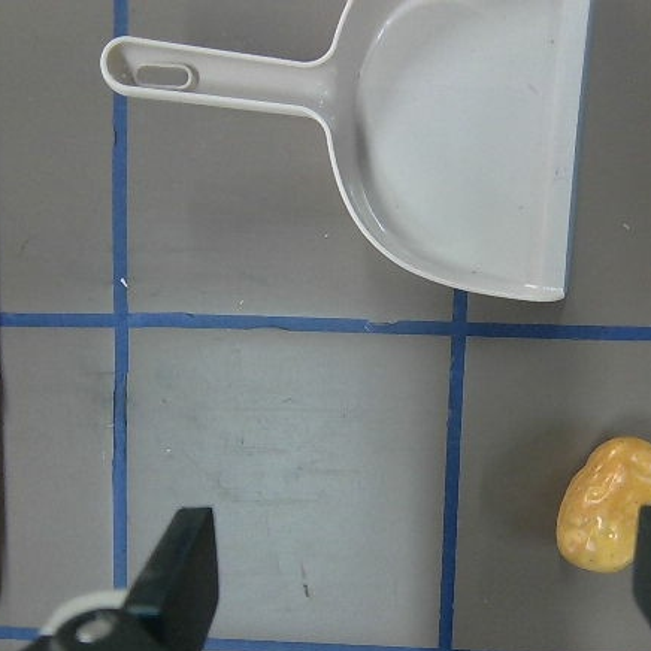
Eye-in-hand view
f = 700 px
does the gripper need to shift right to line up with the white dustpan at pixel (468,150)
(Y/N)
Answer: Y
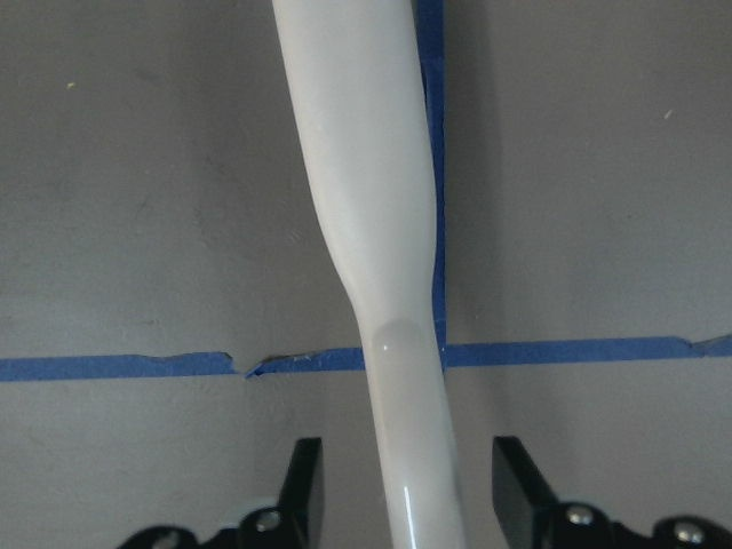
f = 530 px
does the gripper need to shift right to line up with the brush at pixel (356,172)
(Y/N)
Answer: N
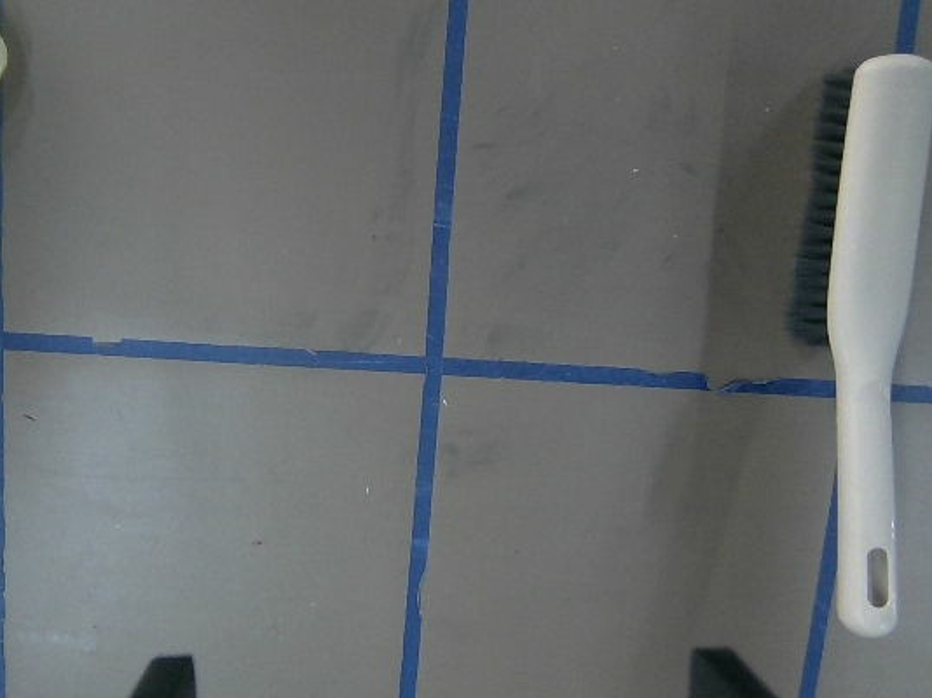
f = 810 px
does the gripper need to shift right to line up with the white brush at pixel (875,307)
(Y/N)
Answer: Y
